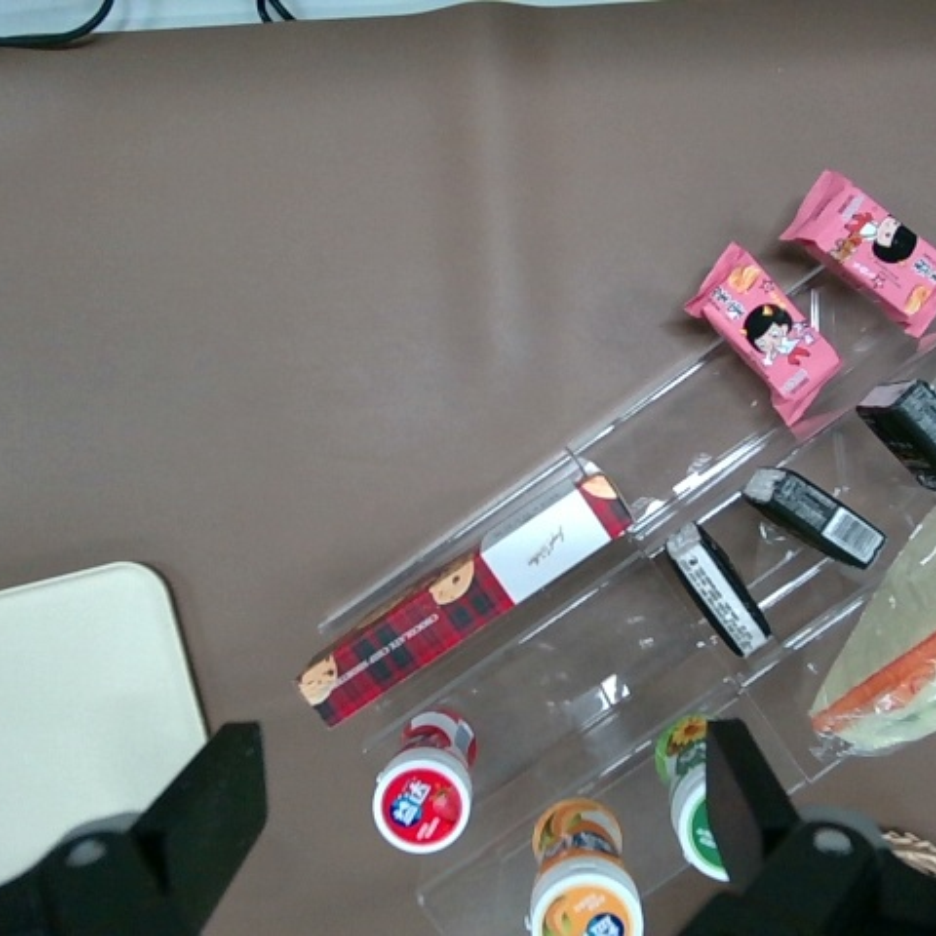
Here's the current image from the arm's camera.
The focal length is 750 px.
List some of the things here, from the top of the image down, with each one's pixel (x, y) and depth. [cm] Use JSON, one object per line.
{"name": "pink candy packet", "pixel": [738, 297], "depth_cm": 51.3}
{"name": "small black box", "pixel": [788, 500], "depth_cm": 43.8}
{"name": "small black box", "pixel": [714, 585], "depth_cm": 44.1}
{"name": "red plaid cookie box", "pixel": [478, 587], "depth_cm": 47.2}

